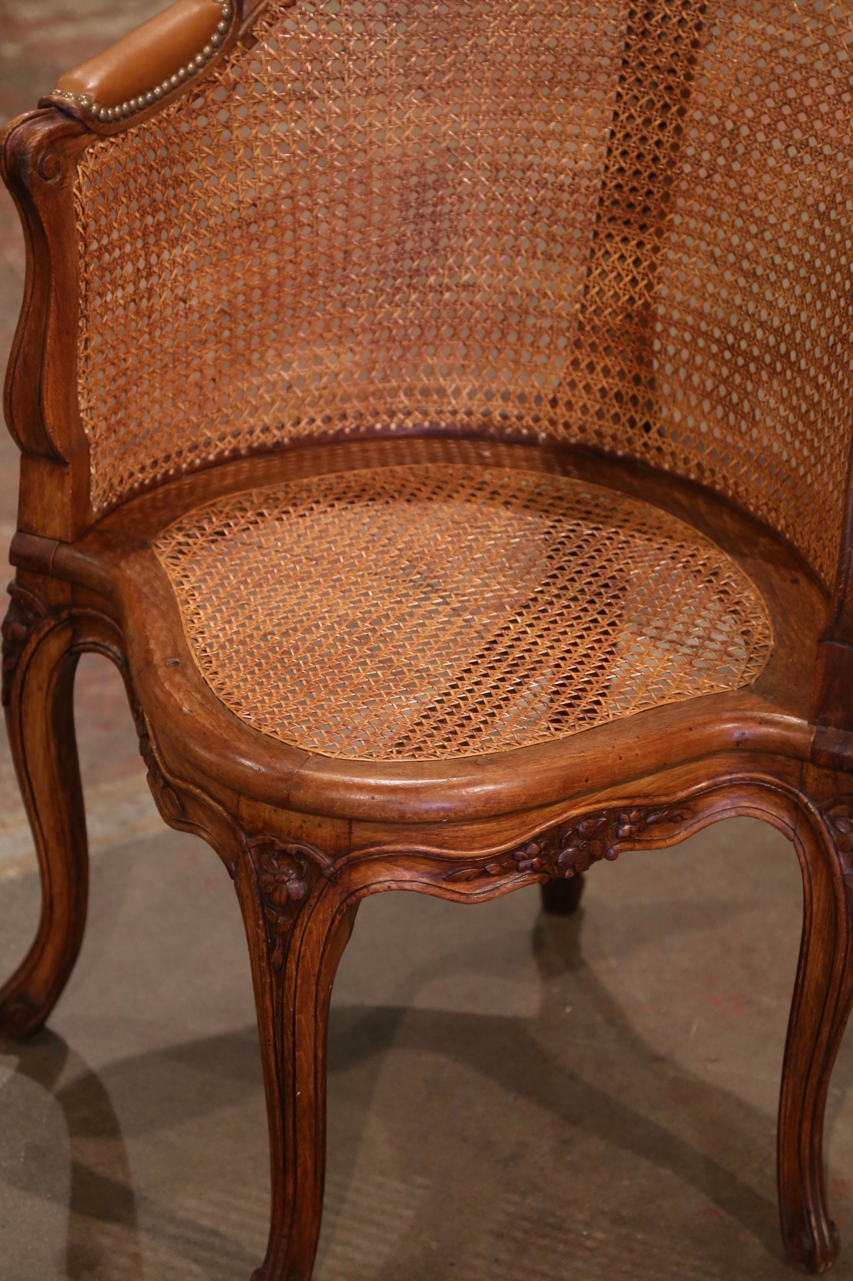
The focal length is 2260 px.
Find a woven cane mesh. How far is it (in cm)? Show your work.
Position in the image: (452, 607)
Edge pixels: (181, 602), (765, 618)
Size in the image = sqrt((765 - 181)**2 + (618 - 602)**2) = 584 px
Physical size ~ 44.0 cm
Distance from the camera = focal length * physical size / size in the image = 2260 * 44.0 / 584 = 170.3 cm
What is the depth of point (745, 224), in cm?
181.4
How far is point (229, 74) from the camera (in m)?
1.789
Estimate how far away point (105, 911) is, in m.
2.192
